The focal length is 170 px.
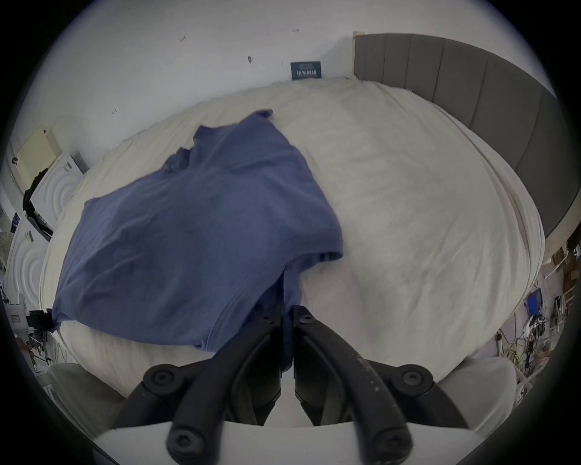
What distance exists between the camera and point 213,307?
0.419ft

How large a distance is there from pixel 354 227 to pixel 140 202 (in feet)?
1.043

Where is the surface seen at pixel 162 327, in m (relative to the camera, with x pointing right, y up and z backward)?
(-0.124, -0.091, -0.119)

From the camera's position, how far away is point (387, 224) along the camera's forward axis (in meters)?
0.150

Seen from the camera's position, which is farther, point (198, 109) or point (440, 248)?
point (198, 109)

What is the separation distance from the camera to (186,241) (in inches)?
6.56

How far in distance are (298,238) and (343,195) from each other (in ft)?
0.251

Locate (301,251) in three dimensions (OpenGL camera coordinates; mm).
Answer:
(8, -15, -137)

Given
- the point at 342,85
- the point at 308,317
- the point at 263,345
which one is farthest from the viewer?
the point at 342,85

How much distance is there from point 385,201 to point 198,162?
0.278 metres

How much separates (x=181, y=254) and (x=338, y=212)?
170mm

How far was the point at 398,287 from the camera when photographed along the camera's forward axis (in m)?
0.123

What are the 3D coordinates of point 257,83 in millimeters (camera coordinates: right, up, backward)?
(-195, 863, -734)

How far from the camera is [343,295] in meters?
0.130

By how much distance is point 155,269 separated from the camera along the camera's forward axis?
0.506 feet

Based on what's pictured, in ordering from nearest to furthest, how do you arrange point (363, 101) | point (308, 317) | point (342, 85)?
point (308, 317) → point (363, 101) → point (342, 85)

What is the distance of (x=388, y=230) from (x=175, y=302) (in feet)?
0.704

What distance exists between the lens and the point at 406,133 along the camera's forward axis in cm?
23.6

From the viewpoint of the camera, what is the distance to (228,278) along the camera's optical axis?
0.138 m

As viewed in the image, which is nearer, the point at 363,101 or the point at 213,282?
the point at 213,282

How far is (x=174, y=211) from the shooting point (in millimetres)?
190

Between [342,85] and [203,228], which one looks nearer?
[203,228]

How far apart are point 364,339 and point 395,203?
13.8cm
